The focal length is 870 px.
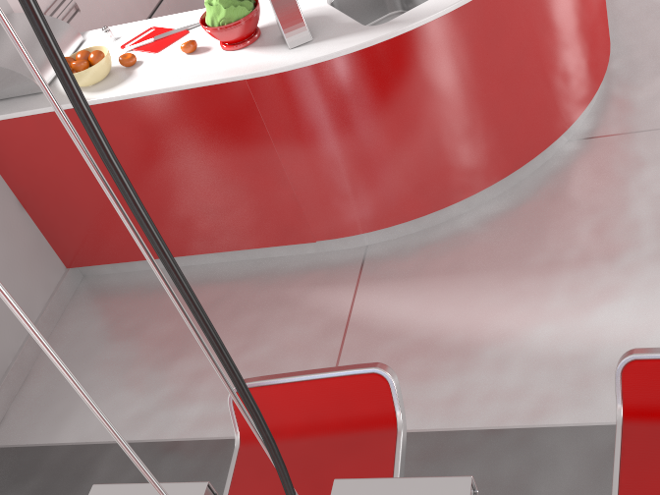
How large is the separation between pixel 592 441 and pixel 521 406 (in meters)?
0.27

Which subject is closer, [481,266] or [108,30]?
[481,266]

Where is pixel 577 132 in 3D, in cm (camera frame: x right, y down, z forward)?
(107, -50, 373)

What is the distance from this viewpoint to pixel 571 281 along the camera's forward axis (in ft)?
10.1

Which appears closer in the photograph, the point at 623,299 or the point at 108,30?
the point at 623,299

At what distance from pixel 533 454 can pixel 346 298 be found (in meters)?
1.07

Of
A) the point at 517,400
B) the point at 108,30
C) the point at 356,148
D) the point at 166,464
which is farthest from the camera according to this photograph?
the point at 108,30

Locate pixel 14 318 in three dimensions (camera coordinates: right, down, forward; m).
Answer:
(-1.28, 0.29, 3.65)

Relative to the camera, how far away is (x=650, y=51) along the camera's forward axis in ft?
13.2

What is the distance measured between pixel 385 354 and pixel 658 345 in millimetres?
940

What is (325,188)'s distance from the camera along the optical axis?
337 cm

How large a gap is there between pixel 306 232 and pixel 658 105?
161 centimetres

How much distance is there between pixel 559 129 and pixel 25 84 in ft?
6.95

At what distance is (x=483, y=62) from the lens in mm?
3178

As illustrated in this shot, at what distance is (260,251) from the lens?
12.2 ft

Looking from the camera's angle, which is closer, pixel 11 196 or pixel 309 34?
pixel 309 34

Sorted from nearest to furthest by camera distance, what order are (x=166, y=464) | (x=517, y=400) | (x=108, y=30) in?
(x=517, y=400)
(x=166, y=464)
(x=108, y=30)

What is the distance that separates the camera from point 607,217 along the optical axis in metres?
3.27

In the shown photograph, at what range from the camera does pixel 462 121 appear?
327 cm

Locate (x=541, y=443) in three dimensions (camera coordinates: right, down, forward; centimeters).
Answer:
(65, 60, 261)

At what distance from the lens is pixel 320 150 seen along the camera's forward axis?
3261mm

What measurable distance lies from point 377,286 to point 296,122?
0.70m

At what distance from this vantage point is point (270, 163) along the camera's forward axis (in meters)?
3.34
